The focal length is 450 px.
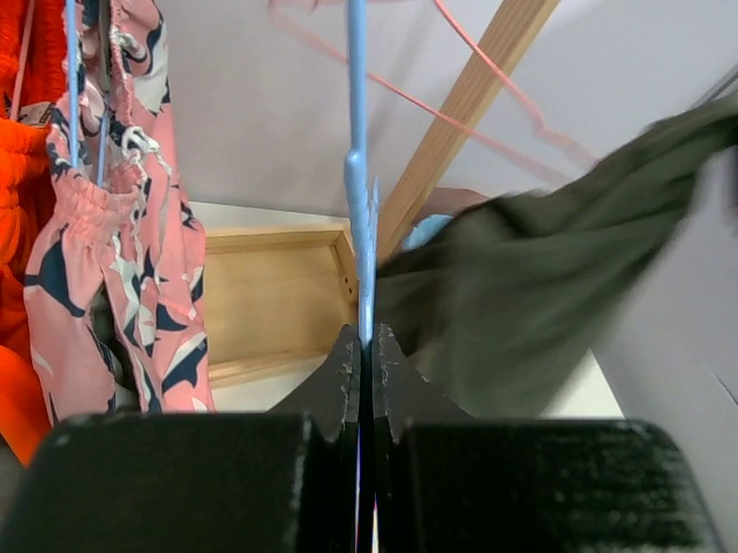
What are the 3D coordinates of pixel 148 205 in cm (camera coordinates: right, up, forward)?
(-24.1, 8.6, 46.4)

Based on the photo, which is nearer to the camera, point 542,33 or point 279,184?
point 542,33

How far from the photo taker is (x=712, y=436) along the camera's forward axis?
80.9 cm

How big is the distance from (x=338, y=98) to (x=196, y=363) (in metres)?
0.417

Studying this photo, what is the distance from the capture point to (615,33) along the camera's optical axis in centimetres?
66.0

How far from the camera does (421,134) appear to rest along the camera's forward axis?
0.748 m

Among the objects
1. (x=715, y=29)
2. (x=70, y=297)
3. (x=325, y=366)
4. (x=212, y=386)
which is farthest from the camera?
(x=715, y=29)

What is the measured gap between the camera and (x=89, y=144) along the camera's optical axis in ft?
1.046

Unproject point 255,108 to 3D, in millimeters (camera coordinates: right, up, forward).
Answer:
(-177, 256, 637)

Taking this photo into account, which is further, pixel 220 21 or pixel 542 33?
pixel 542 33

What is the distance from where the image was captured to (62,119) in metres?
0.252

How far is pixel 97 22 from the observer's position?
1.076ft

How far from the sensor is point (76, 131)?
223 mm

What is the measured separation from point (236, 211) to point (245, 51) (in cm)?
28.2

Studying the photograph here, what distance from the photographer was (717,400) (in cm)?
80.3

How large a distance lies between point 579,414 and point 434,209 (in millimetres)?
475

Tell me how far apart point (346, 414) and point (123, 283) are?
0.629 feet
